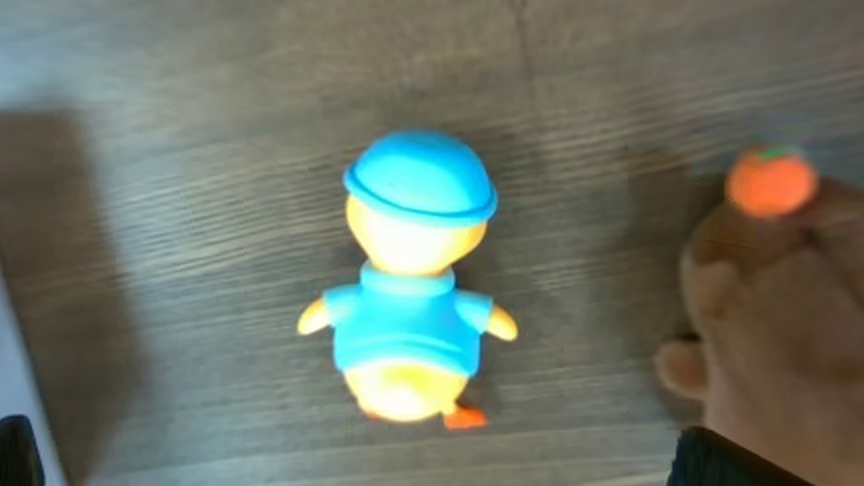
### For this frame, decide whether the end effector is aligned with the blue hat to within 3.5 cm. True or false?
True

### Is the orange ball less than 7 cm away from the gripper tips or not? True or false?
False

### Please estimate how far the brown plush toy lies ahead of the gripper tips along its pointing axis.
The brown plush toy: 7.1 cm.

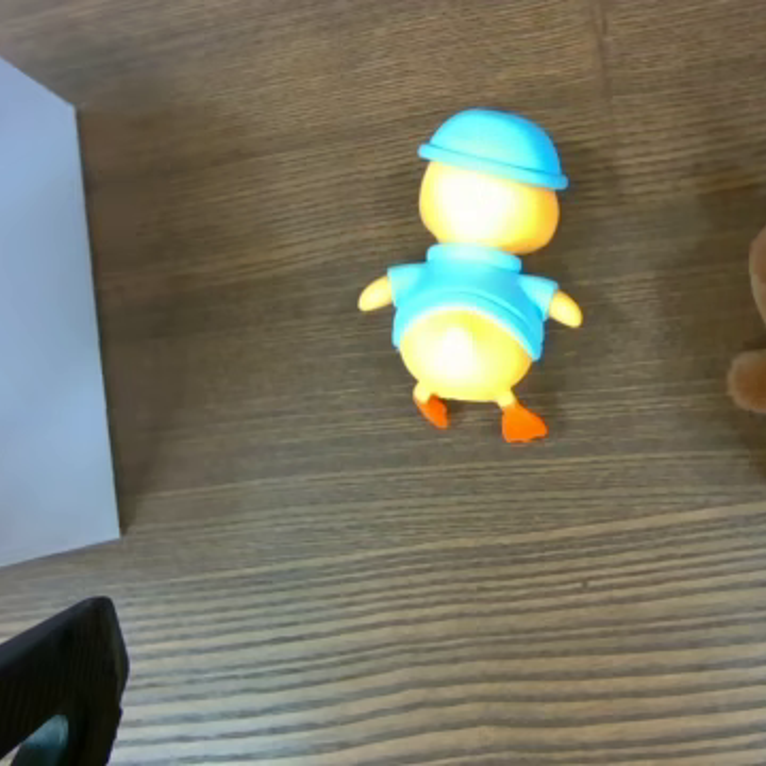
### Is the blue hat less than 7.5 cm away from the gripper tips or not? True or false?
False

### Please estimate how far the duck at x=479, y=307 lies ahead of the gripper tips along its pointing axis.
The duck at x=479, y=307: 14.4 cm.

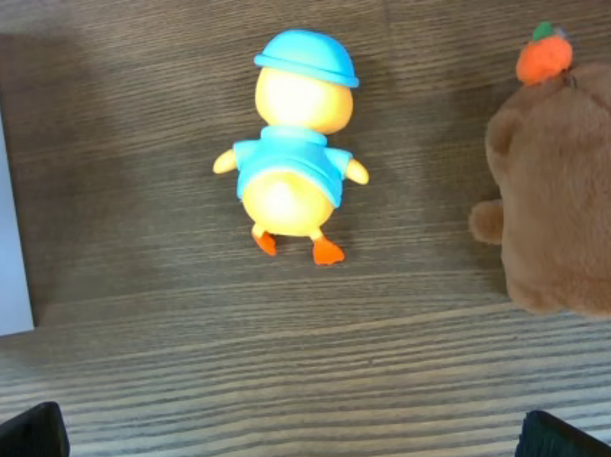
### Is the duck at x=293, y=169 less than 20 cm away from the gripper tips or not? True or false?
True

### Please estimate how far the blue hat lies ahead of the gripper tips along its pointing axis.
The blue hat: 17.2 cm.

